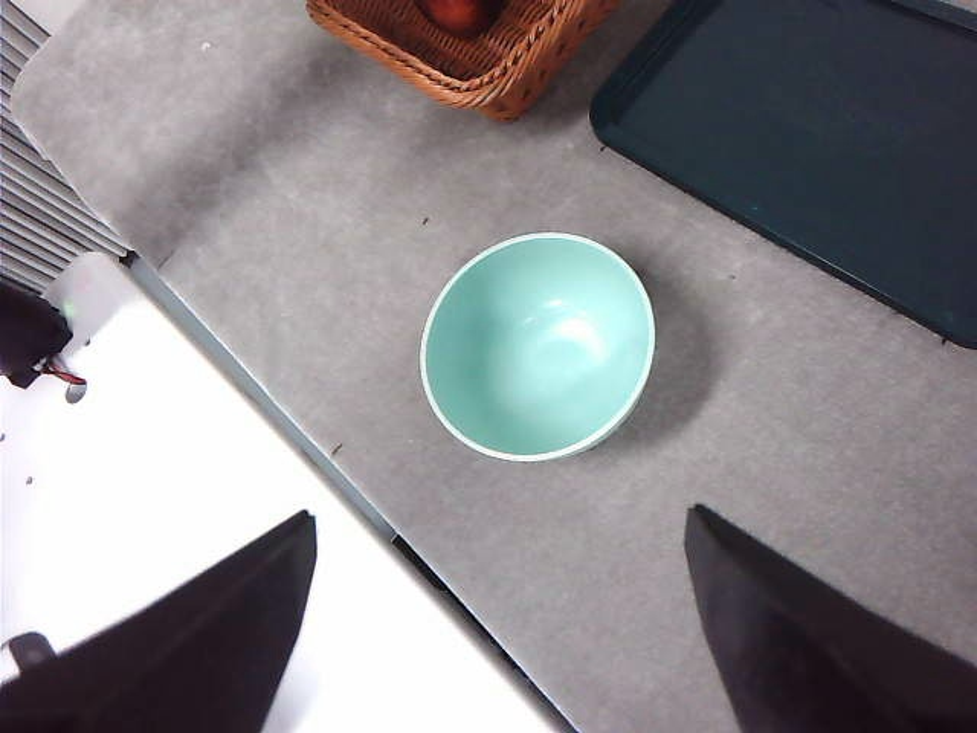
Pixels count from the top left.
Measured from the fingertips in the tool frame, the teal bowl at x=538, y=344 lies 2.1 cm to the right, 5.9 cm down and 26.6 cm forward.
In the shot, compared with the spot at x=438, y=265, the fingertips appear lower.
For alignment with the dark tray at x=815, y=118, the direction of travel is right.
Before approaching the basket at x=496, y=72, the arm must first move 0.2 cm to the left and 8.5 cm up.
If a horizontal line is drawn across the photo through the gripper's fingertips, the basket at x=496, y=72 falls above it.
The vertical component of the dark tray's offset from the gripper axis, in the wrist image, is 6.0 cm up.
